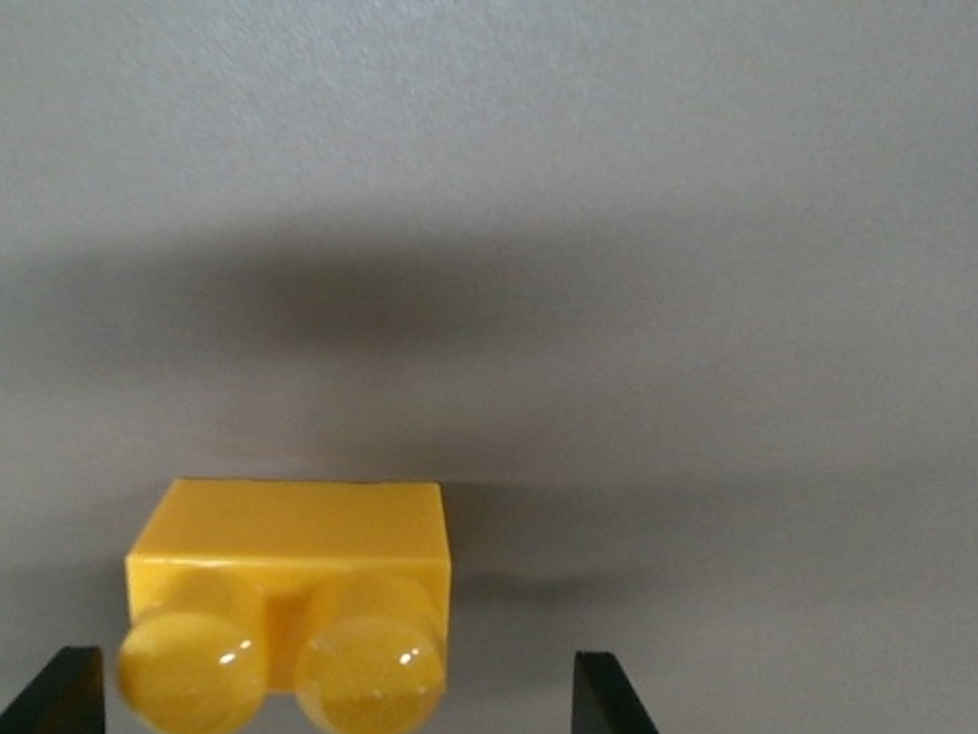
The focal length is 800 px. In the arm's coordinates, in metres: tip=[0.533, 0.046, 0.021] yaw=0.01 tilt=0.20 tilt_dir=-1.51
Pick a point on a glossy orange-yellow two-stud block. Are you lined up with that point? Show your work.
Glossy orange-yellow two-stud block: at (306, 589)
Going straight down, the gripper lands at: (342, 668)
Offset right in the picture ≈ -0.006 m
Offset up in the picture ≈ 0.021 m
Picture right, in the arm's axes = (cos(yaw), sin(yaw)) = (cos(0.01), sin(0.01)) = (1.000, 0.010)
Picture up, in the arm's axes = (-sin(yaw), cos(yaw)) = (-0.010, 1.000)
Move = offset right * picture right + offset up * picture up = -0.006 * (1.000, 0.010) + 0.021 * (-0.010, 1.000) = (-0.006, 0.021) m
Target = tip + move = (0.533, 0.046) + (-0.006, 0.021) = (0.527, 0.067) m
Distance to move = sqrt((-0.006)^2 + 0.021^2) = 0.022 m
Lined up (within 0.02 m)? 0.022 >= 0.02, so no
